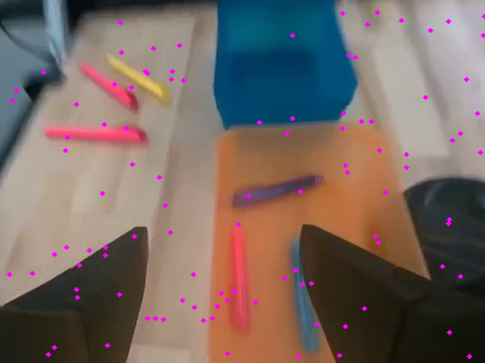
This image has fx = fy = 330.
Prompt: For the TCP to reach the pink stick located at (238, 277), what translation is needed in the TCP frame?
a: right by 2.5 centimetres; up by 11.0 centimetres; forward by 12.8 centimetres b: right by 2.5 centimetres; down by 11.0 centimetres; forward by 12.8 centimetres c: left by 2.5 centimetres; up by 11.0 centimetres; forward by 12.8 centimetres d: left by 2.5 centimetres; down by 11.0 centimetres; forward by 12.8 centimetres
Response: b

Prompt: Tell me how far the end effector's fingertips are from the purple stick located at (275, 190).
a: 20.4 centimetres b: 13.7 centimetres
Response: a

